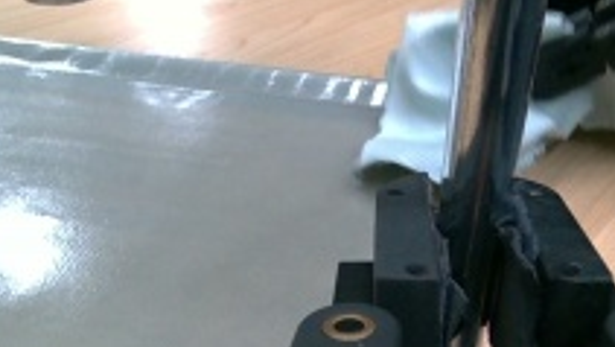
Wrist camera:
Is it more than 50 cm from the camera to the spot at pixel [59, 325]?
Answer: No.
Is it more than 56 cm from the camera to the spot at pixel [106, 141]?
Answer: No.
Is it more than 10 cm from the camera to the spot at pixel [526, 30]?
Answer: No.
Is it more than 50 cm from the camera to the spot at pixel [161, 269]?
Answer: No.
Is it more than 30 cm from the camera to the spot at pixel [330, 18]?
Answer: Yes.
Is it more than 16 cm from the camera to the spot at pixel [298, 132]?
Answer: Yes.
